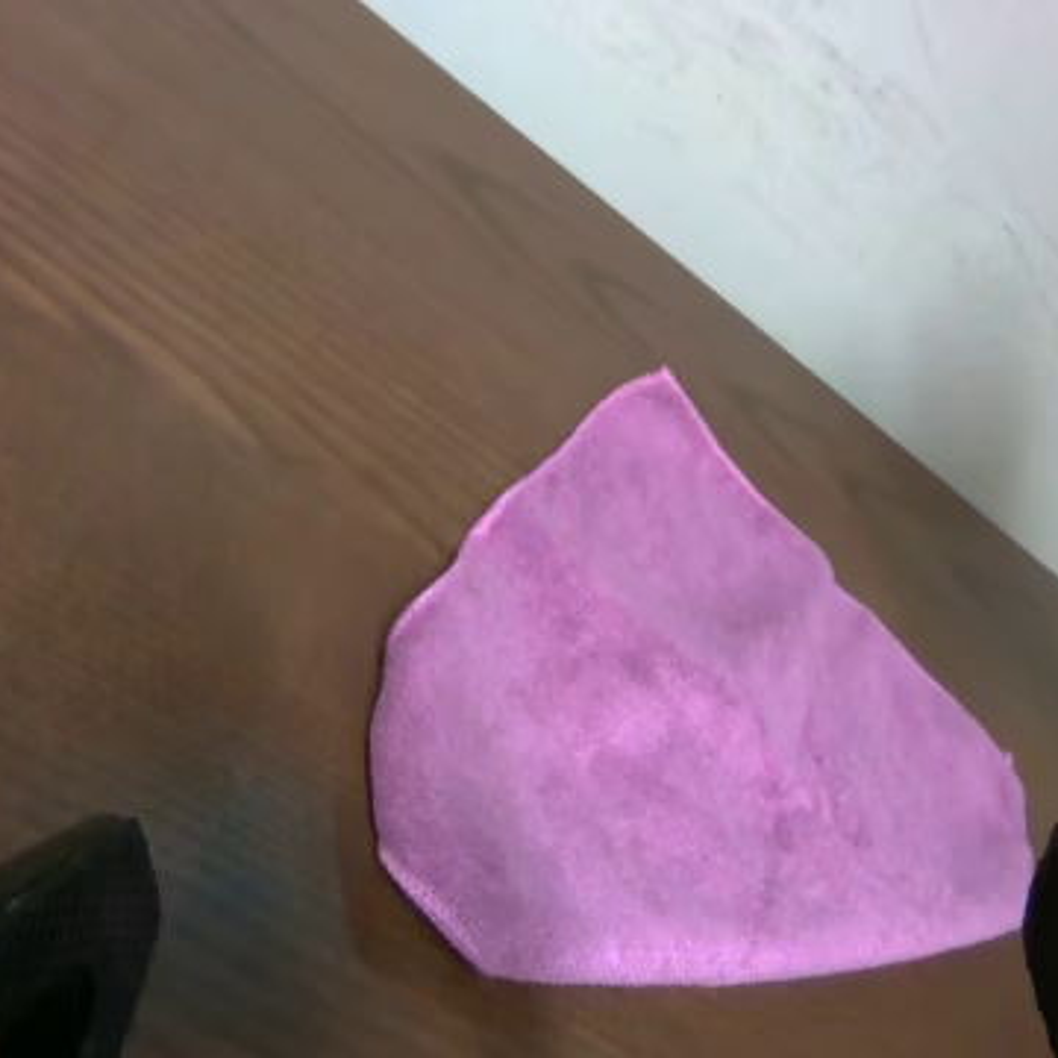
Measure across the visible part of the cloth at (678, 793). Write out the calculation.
Physical span ≈ 19.4 cm
Edges: (461, 547), (837, 972)
Span in pixels = √((837 − 461)² + (972 − 547)²) = 567 px
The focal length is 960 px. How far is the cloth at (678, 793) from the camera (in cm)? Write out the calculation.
Depth = focal length × physical span ÷ span in pixels = 960 × 19.4 ÷ 567 = 32.8 cm
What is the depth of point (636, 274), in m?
0.556
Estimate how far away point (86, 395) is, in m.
0.269
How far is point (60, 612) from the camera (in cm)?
22.8
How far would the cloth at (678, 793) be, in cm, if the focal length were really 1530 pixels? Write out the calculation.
Depth = focal length × physical span ÷ span in pixels = 1530 × 19.4 ÷ 567 = 52.3 cm
